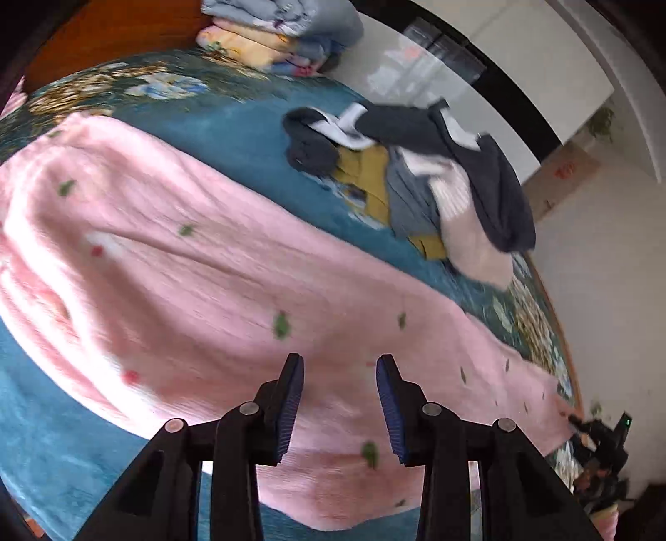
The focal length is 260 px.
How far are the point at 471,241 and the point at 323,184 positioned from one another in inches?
9.01

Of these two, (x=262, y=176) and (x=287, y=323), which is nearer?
(x=287, y=323)

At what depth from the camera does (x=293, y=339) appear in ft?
0.499

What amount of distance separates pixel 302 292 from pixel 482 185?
0.292 m

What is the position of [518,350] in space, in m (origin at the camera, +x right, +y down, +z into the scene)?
(0.374, 0.118, 0.419)

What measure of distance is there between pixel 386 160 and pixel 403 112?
89 millimetres

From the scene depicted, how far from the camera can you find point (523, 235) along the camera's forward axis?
0.310m

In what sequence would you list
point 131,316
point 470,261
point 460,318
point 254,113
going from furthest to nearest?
point 254,113 > point 470,261 > point 460,318 > point 131,316

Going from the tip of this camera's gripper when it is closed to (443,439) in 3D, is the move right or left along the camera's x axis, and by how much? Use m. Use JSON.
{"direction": "right", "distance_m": 0.031}

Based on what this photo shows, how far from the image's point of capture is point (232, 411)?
0.237 feet

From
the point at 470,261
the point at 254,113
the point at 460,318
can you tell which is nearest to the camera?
the point at 460,318

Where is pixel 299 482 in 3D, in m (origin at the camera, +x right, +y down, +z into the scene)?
(-0.020, 0.098, 0.105)

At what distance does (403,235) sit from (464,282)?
0.160m

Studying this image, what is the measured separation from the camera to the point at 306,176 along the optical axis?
1.109 ft

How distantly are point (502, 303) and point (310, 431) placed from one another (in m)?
0.544

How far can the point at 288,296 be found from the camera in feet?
0.559

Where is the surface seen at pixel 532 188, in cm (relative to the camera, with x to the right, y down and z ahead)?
(268.8, -143.9, 252.8)

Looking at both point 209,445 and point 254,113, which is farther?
point 254,113

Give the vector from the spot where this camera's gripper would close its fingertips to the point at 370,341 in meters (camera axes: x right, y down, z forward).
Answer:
(0.025, 0.002, 0.059)

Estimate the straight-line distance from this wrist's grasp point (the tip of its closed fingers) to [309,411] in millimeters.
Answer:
34

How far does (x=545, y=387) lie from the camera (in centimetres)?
35.3

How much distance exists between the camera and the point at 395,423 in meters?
0.079

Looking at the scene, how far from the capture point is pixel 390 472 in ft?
0.419

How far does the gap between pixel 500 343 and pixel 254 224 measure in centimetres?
33.6

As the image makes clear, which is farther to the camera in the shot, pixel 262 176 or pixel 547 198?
pixel 547 198

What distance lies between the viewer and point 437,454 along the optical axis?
0.056m

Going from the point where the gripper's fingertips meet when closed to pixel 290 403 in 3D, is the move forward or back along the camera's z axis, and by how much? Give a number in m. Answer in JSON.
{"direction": "back", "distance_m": 0.043}
